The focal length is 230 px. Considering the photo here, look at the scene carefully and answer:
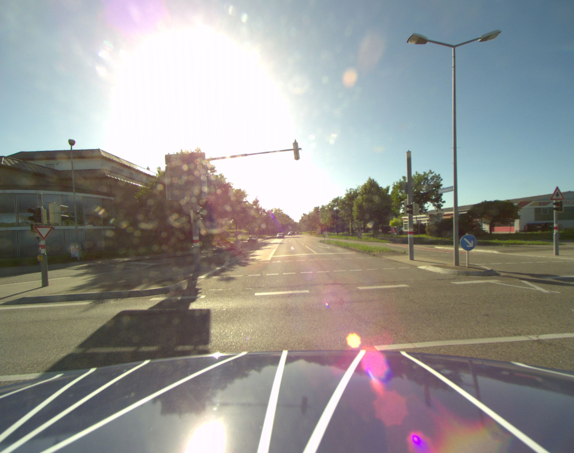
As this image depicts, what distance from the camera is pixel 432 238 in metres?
31.4

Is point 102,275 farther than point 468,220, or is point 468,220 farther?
point 468,220

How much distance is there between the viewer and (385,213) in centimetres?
3457

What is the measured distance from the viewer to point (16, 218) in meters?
20.0

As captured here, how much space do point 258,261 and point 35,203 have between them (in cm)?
2195

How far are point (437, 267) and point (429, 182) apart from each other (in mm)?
32096

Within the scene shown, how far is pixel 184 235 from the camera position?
29670 millimetres

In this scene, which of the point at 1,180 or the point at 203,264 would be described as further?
the point at 1,180

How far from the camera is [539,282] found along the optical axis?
708 centimetres

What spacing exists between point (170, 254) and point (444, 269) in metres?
21.8

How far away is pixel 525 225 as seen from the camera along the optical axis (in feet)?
108

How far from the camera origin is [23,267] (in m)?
15.5

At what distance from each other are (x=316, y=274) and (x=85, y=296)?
7.63m

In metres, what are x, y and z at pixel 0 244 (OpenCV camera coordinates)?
(-25.08, 1.57, 19.88)

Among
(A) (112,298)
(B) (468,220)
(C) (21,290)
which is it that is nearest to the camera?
(A) (112,298)

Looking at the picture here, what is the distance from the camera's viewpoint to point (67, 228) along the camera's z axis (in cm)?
2161

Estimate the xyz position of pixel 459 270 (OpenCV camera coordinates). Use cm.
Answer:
(655, 167, 867)

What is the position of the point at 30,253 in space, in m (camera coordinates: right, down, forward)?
(-22.97, 2.47, 20.34)

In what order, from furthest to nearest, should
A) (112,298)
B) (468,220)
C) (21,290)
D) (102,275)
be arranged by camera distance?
1. (468,220)
2. (102,275)
3. (21,290)
4. (112,298)

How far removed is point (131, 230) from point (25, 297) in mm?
20574

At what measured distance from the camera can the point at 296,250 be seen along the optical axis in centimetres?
2120

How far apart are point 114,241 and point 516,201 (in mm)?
55270

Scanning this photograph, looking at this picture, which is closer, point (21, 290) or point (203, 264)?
point (21, 290)
